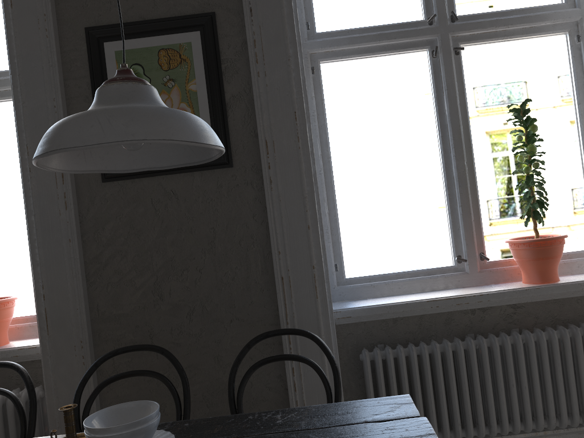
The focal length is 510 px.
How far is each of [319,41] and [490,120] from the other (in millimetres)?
4141

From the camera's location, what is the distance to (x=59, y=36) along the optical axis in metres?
2.01

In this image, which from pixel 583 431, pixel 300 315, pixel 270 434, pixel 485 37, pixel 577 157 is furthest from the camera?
pixel 577 157

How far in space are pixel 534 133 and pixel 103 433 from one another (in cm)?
200

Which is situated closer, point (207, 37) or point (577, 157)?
point (207, 37)

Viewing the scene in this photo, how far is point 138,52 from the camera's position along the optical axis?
2.00 metres

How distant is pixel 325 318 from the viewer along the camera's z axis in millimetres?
1964

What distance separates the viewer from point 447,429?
209 centimetres

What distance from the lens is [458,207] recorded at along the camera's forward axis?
7.78 ft

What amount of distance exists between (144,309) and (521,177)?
5.10 m

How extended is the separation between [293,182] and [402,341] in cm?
86

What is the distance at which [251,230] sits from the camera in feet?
6.54

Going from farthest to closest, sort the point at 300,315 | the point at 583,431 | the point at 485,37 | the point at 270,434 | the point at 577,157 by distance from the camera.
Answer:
1. the point at 577,157
2. the point at 485,37
3. the point at 583,431
4. the point at 300,315
5. the point at 270,434

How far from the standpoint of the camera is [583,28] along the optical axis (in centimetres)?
236

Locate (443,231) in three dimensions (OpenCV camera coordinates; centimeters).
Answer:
(153, 14, 594)

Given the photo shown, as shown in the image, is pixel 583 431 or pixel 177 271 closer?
pixel 177 271

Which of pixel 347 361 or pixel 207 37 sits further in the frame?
pixel 347 361

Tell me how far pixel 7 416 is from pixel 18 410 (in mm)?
528

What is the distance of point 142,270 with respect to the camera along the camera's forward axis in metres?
2.00

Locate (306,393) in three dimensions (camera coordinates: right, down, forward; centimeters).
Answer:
(-3, 67, 195)

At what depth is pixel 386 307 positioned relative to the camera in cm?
215

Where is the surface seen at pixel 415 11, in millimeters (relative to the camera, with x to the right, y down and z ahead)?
(1202, -2451, 5972)

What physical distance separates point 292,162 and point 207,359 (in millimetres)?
841
